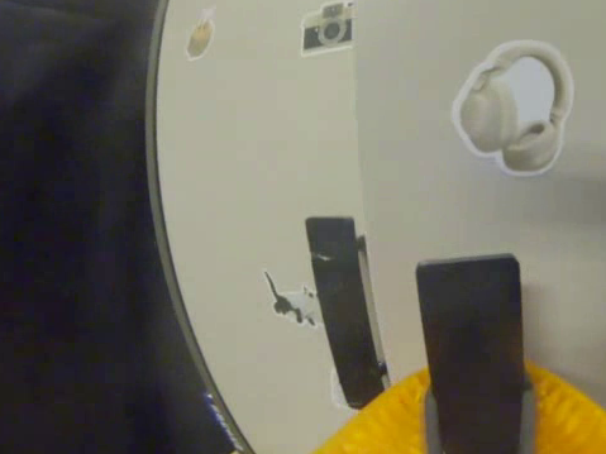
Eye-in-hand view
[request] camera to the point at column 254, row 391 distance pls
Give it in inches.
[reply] 18.3 inches
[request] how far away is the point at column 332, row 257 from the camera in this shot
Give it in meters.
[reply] 0.297 meters
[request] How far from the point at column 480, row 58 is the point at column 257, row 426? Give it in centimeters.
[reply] 53.6 centimeters
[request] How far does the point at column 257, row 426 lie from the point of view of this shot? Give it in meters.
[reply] 0.491 meters
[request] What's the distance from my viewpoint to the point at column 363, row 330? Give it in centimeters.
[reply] 29.1 centimeters
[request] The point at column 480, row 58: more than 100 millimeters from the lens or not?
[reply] yep
